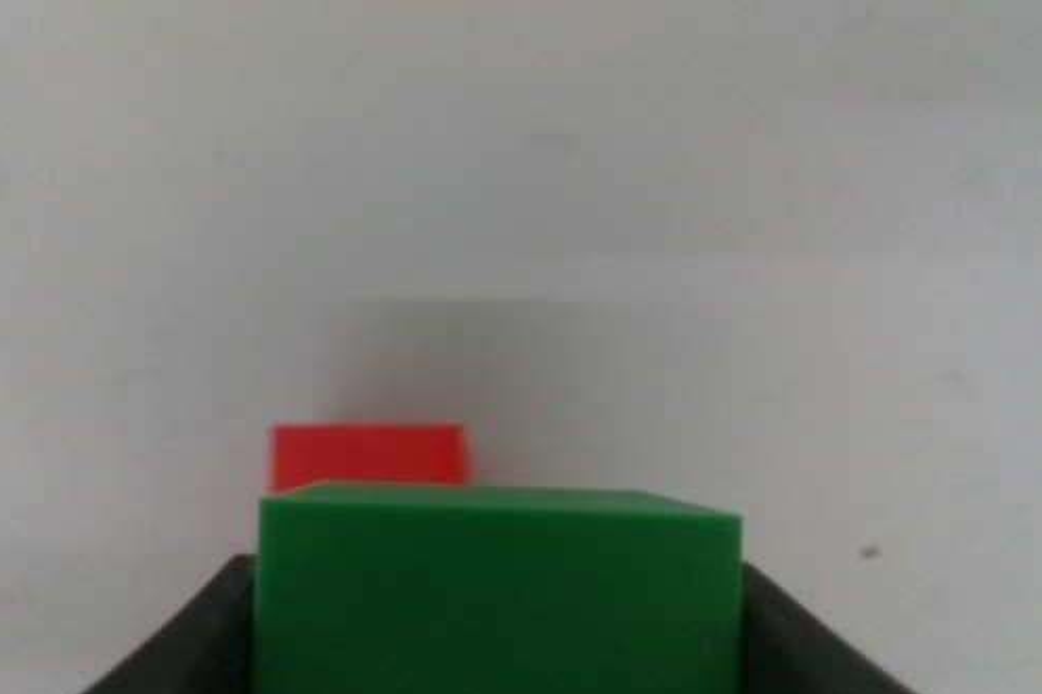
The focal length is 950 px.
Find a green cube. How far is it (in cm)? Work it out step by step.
Position in the image: (497, 619)
Edges: (256, 618), (739, 618)
Apparent size = 739 - 256 = 483 px
Physical size ≈ 5.3 cm
Depth = focal length * physical size / apparent size = 950 * 5.3 / 483 = 10.4 cm
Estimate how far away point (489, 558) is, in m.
0.106
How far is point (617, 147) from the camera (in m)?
0.318
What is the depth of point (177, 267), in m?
0.309
